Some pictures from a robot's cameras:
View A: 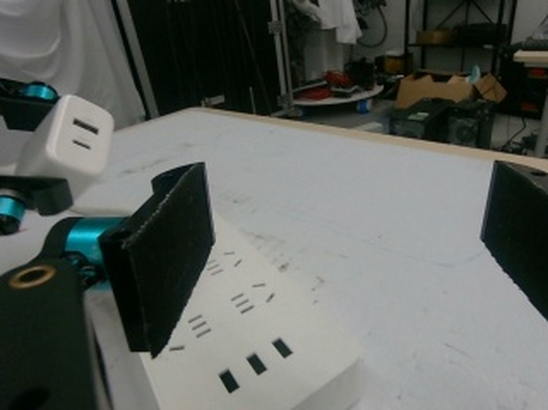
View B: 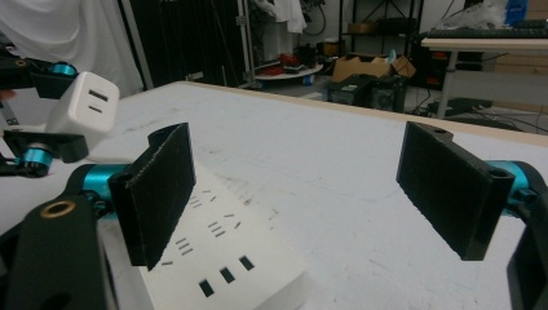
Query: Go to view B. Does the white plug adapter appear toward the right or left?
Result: left
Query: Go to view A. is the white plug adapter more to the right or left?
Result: left
